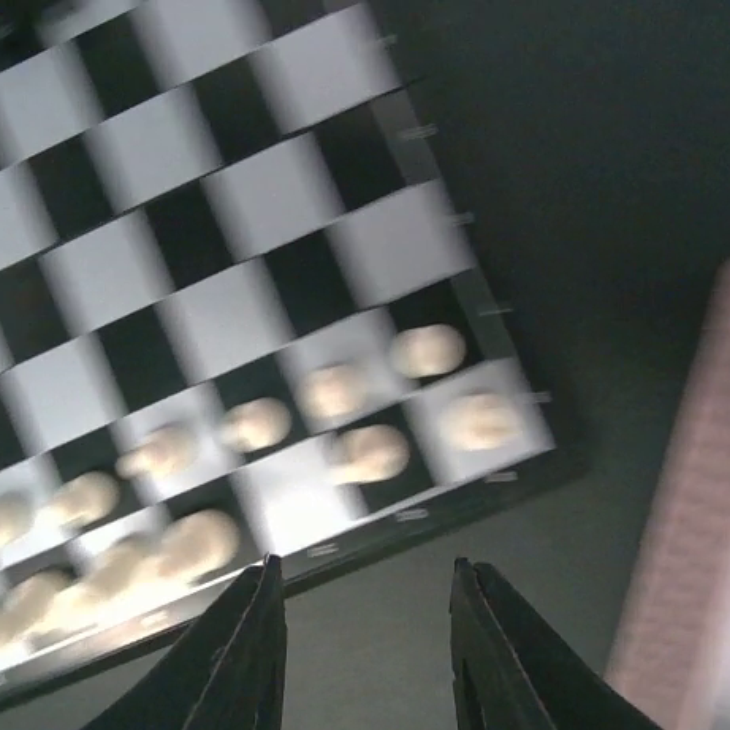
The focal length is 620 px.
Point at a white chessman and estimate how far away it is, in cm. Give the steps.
Pixel: (165, 452)
Edges: (120, 474), (192, 438)
Size in pixels = sqrt((192 - 120)**2 + (474 - 438)**2) = 80 px
Actual size ~ 2.8 cm
Depth = focal length * actual size / size in pixels = 620 * 2.8 / 80 = 21.7 cm
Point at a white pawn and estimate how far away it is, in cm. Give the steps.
Pixel: (426, 352)
Edges: (392, 356), (464, 346)
Size in pixels = sqrt((464 - 392)**2 + (356 - 346)**2) = 73 px
Actual size ~ 2.4 cm
Depth = focal length * actual size / size in pixels = 620 * 2.4 / 73 = 20.4 cm
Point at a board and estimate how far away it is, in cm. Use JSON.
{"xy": [138, 214], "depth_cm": 21.0}
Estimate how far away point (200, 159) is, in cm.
20.9
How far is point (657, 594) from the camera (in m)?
0.202
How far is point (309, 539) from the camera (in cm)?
20.6
